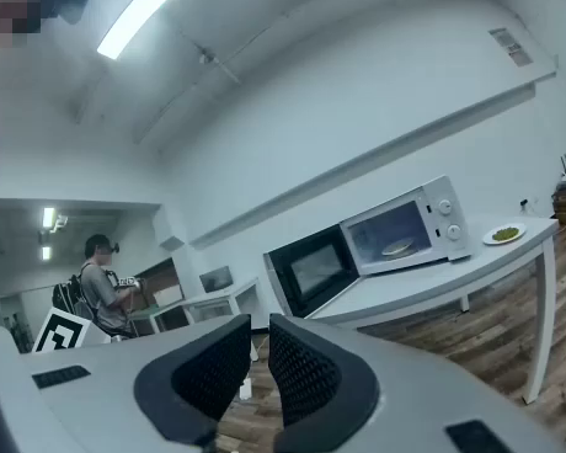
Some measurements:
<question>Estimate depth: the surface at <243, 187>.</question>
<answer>Around 204.3 centimetres</answer>
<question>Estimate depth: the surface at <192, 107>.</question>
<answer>Around 208.2 centimetres</answer>
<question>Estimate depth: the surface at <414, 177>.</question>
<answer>Around 151.8 centimetres</answer>
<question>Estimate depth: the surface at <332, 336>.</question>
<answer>Around 7.9 centimetres</answer>
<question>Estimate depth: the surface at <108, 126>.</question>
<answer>Around 174.9 centimetres</answer>
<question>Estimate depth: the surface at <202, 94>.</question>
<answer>Around 192.4 centimetres</answer>
